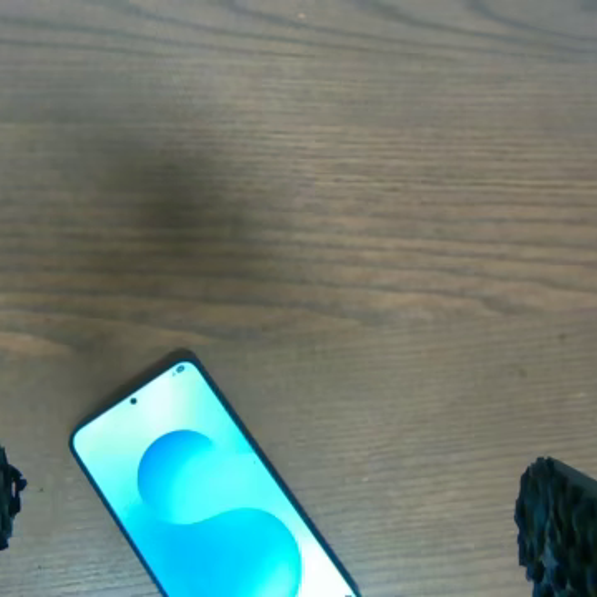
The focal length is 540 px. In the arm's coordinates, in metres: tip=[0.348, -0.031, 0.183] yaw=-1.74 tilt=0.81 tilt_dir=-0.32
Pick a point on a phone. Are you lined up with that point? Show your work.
Phone: at (226, 541)
Spot straight below the gripper: (205, 490)
Gap right in the image ≈ 0.011 m
Gap up in the image ≈ -0.023 m
Image right, in the arm's axes = (cos(yaw), sin(yaw)) = (cos(-1.74), sin(-1.74)) = (-0.168, -0.986)
Image up, in the arm's axes = (-sin(yaw), cos(yaw)) = (0.986, -0.168)
Move = gap right × image right + gap up × image up = 0.011 × (-0.168, -0.986) + (-0.023) × (0.986, -0.168) = (-0.025, -0.007) m
Goal = tip + move = (0.348, -0.031) + (-0.025, -0.007) = (0.323, -0.038) m
Distance to move = √((-0.025)² + (-0.007)²) = 0.026 m
Lined up (within 0.02 m)? 0.026 ≥ 0.02, so no
